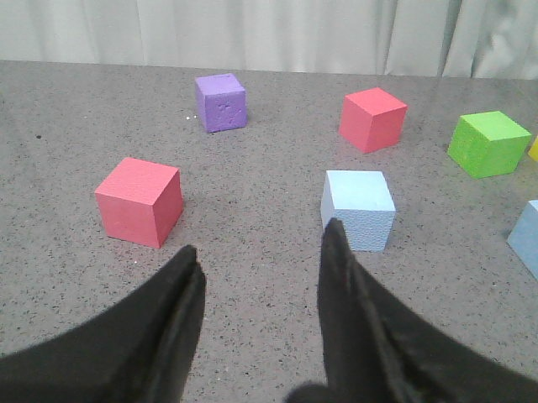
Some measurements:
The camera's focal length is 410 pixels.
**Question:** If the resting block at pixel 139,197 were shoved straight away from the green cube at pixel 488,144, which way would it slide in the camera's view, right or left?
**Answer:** left

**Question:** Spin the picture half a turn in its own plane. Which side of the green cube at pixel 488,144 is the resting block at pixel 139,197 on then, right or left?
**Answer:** right

